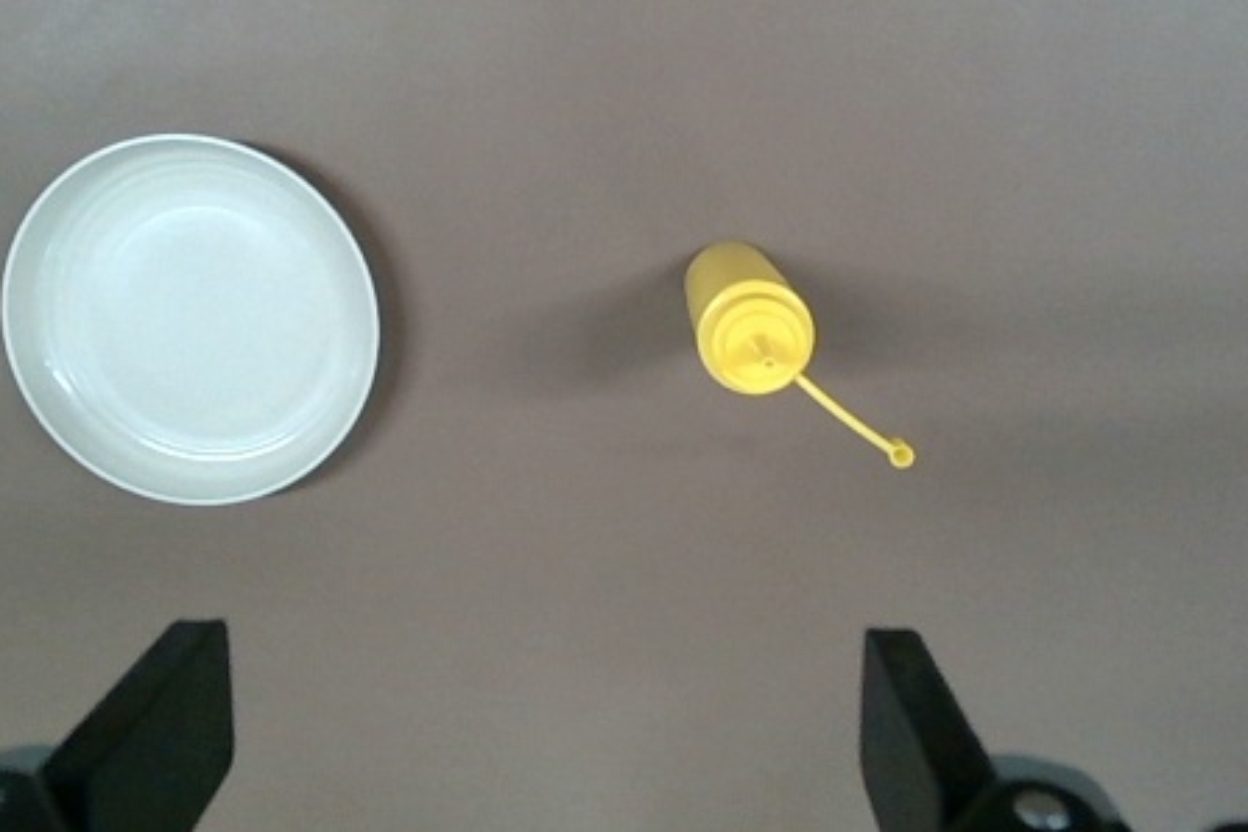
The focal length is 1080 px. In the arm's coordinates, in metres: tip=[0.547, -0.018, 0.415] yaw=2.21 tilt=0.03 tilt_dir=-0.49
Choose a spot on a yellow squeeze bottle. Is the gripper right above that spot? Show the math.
Yellow squeeze bottle: at (752, 322)
Where the gripper would land: (618, 271)
Gap right in the image ≈ 0.057 m
Gap up in the image ≈ -0.001 m
Image right, in the arm's axes = (cos(yaw), sin(yaw)) = (cos(2.21), sin(2.21)) = (-0.597, 0.803)
Image up, in the arm's axes = (-sin(yaw), cos(yaw)) = (-0.803, -0.597)
Move = gap right × image right + gap up × image up = 0.057 × (-0.597, 0.803) + (-0.001) × (-0.803, -0.597) = (-0.033, 0.046) m
New position = tip + move = (0.547, -0.018) + (-0.033, 0.046) = (0.514, 0.028) m
Length of the move = √((-0.033)² + 0.046²) = 0.057 m
Lined up (within 0.02 m)? 0.057 ≥ 0.02, so no
